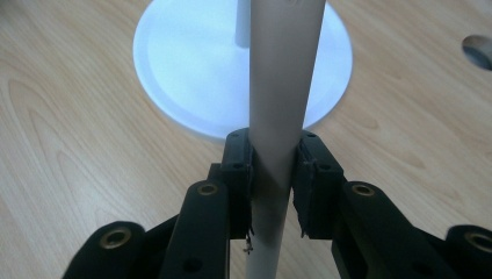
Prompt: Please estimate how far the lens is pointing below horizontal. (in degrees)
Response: 67

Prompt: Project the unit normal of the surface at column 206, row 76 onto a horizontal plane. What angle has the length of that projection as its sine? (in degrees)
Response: 1

